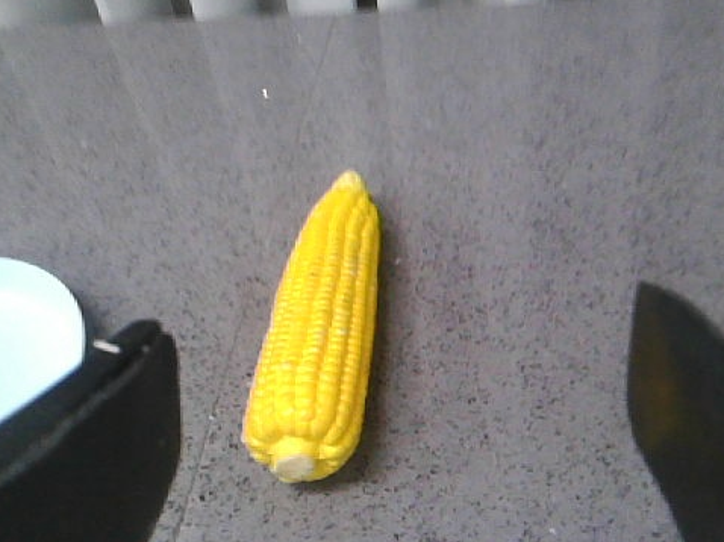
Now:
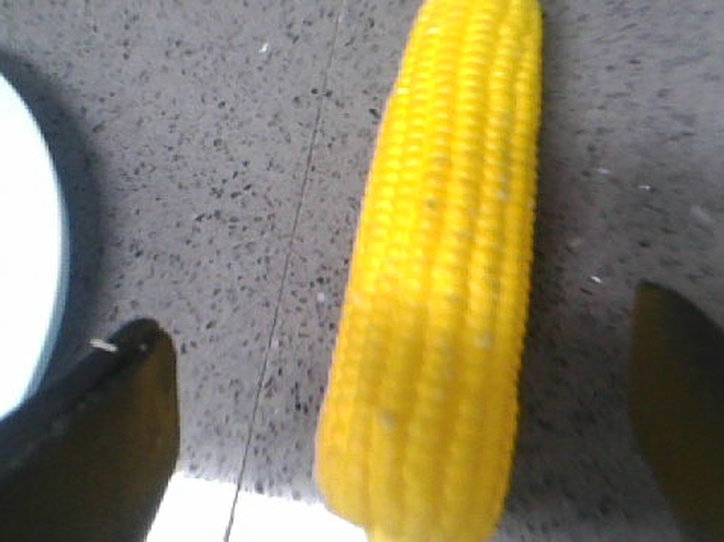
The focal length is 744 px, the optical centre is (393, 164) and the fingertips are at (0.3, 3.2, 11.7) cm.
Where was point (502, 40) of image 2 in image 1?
[353, 214]
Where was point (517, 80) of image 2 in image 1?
[362, 232]
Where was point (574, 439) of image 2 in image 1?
[413, 436]
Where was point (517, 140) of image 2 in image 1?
[362, 255]
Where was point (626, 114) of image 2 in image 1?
[435, 269]
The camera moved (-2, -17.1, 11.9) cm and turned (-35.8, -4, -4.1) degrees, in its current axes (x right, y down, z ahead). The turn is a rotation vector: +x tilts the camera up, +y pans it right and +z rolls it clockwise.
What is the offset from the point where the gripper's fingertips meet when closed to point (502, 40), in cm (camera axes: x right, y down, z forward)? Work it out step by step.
Same point in image 1: (353, 214)
Lens distortion: small
Corrected for the turn = (353, 214) rotated by (35.8, 4, 4.1) degrees = (419, -301)
Parallax in y = -301 - 40 = -341 px
Pixels from centre = -301 - 164 = -465 px
Depth = (focal length * move down - pixels from centre * move ahead) / parallax = (744 * (-17.1) - (-465) * 11.9) / (-341) = (-12722.4 - (-5533.5)) / (-341) = -7188.9 / (-341) = 21.1 cm
Right of the camera = (x - centre x) * depth / focal length = (502 - 393) * 21.1 / 744 = 3.1 cm
Down from the camera = (y - centre y) * depth / focal length = (40 - 164) * 21.1 / 744 = -3.5 cm
From the fingertips = (right, down, depth) - fingertips = (3.1, -3.5, 21.1) - (0.3, 3.2, 11.7) = (2.8, -6.7, 9.4) cm
Between the fingers? no
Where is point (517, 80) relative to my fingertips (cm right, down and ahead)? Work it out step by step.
Same point in image 1: (362, 232)
Lens distortion: small
Corrected for the turn = (362, 232) rotated by (35.8, 4, 4.1) degrees = (428, -276)
Parallax in y = -276 - 80 = -356 px
Pixels from centre = -276 - 164 = -440 px
Depth = (focal length * move down - pixels from centre * move ahead) / parallax = (744 * (-17.1) - (-440) * 11.9) / (-356) = (-12722.4 - (-5236)) / (-356) = -7486.4 / (-356) = 21.0 cm
Right of the camera = (x - centre x) * depth / focal length = (517 - 393) * 21.0 / 744 = 3.5 cm
Down from the camera = (y - centre y) * depth / focal length = (80 - 164) * 21.0 / 744 = -2.4 cm
From the fingertips = (right, down, depth) - fingertips = (3.5, -2.4, 21.0) - (0.3, 3.2, 11.7) = (3.2, -5.6, 9.3) cm
Between the fingers? no
